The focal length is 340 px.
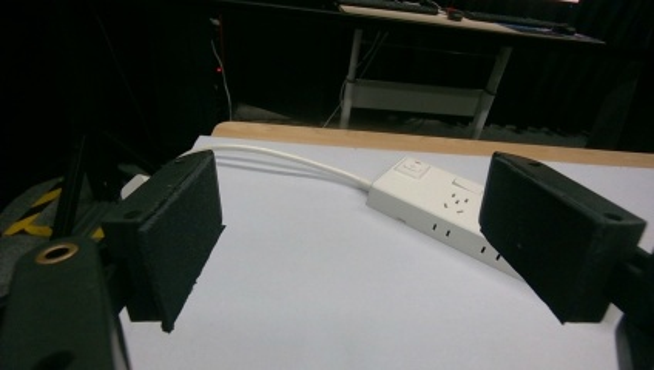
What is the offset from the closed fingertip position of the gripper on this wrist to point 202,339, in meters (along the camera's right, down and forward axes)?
(-0.086, 0.093, 0.093)

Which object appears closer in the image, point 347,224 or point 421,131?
point 347,224

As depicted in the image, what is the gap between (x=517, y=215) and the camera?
89 millimetres

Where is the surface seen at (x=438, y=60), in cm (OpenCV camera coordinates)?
(67.9, -75.7, 202.8)

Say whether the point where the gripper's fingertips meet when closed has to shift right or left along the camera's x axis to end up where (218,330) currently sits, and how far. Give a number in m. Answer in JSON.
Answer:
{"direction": "left", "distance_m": 0.079}

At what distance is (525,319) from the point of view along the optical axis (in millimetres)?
244

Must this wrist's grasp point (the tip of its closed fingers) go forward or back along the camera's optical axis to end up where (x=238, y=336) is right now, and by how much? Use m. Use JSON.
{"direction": "forward", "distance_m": 0.098}

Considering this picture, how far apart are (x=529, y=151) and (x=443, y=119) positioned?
6.703ft

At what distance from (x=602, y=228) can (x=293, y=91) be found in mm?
1983

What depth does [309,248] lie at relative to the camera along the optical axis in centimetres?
28.1

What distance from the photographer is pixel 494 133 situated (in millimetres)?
2423

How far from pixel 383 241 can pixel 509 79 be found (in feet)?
8.183

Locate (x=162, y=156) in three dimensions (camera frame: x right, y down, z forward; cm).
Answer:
(-68.6, -12.1, 139.3)

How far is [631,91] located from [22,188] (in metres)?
2.500

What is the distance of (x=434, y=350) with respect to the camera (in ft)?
0.708

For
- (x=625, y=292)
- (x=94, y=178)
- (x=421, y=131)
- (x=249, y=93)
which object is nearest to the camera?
(x=625, y=292)

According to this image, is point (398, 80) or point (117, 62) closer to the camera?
point (117, 62)

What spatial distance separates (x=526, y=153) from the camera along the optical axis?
0.542 m

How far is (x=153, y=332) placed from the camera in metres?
0.205

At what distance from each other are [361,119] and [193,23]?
4.273 feet

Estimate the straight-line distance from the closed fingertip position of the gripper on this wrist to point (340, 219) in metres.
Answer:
0.210

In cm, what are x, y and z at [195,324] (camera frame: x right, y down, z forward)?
(-8.4, 8.9, 21.3)

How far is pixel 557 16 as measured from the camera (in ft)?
5.664

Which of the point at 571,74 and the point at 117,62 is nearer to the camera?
the point at 117,62

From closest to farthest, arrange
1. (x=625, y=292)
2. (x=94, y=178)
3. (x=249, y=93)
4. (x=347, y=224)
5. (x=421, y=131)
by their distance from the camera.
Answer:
(x=625, y=292)
(x=347, y=224)
(x=94, y=178)
(x=249, y=93)
(x=421, y=131)

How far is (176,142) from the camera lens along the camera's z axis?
140.4cm

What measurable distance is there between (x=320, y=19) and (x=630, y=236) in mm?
1145
